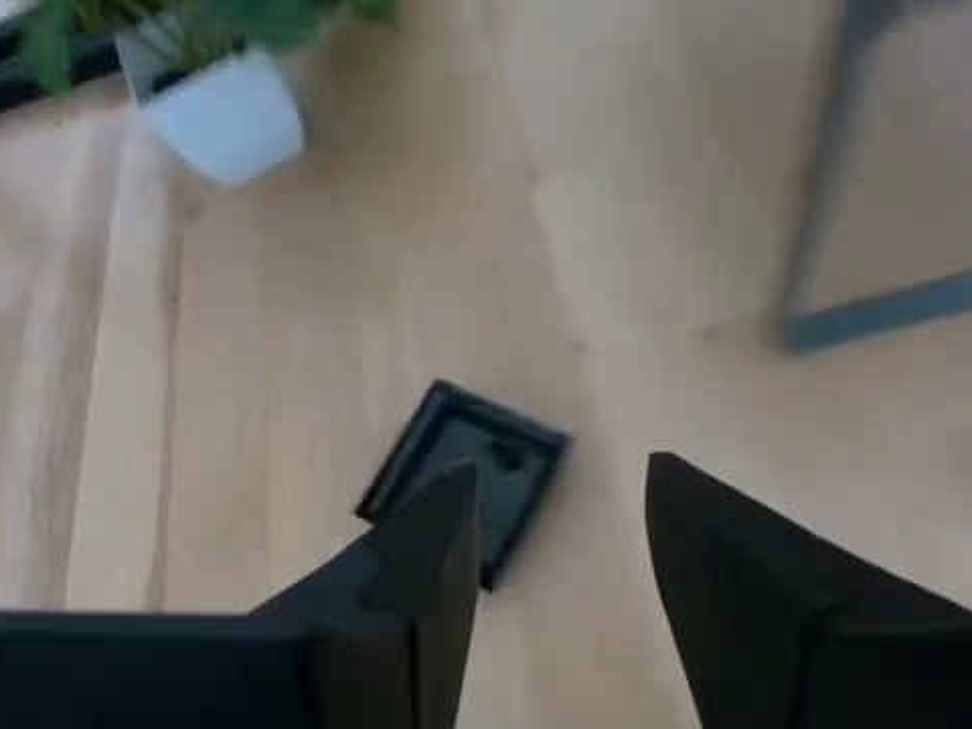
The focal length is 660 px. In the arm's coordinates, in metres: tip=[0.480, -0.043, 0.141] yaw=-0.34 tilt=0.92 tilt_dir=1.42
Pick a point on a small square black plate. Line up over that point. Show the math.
Small square black plate: pixel (462, 428)
Where the gripper would land: (621, 619)
Offset right in the image ~ -0.053 m
Offset up in the image ~ 0.071 m
Image right, in the arm's axes = (cos(yaw), sin(yaw)) = (cos(-0.34), sin(-0.34)) = (0.943, -0.333)
Image up, in the arm's axes = (-sin(yaw), cos(yaw)) = (0.333, 0.943)
Move = offset right * image right + offset up * image up = -0.053 * (0.943, -0.333) + 0.071 * (0.333, 0.943) = (-0.026, 0.085) m
Goal = tip + move = (0.480, -0.043) + (-0.026, 0.085) = (0.454, 0.042) m
Distance to move = sqrt((-0.026)**2 + 0.085**2) = 0.089 m
Lined up before the move (within 0.02 m)? 0.089 >= 0.02, so no
